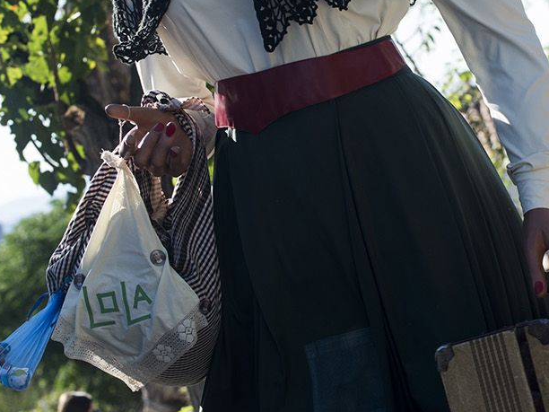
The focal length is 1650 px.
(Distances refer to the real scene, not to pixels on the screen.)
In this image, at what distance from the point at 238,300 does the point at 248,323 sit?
5cm

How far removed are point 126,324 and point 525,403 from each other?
2.42 feet

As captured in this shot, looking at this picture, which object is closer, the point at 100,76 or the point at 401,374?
the point at 401,374

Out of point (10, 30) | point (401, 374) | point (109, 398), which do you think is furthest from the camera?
point (109, 398)

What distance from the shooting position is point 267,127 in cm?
284

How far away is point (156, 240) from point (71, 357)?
284mm

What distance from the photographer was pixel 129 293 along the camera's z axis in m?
2.78

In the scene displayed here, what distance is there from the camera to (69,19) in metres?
5.85

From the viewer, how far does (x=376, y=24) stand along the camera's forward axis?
2.85m

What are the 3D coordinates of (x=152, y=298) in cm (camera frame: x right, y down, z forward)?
(-20, 15, 275)

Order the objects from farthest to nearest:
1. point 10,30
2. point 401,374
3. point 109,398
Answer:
point 109,398, point 10,30, point 401,374

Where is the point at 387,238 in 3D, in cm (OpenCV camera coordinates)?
(19, 5, 271)

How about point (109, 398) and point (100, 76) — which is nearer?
point (100, 76)

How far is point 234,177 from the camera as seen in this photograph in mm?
2868

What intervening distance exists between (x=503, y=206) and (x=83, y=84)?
3.44 m

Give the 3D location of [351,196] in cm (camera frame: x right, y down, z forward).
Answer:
(13, -2, 274)

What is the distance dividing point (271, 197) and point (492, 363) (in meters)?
0.59

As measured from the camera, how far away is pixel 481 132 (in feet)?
27.5

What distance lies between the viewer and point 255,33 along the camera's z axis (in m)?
2.85

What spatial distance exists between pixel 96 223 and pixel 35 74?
2.94 metres

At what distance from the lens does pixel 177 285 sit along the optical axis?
277 centimetres

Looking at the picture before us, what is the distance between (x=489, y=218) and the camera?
2.77 m
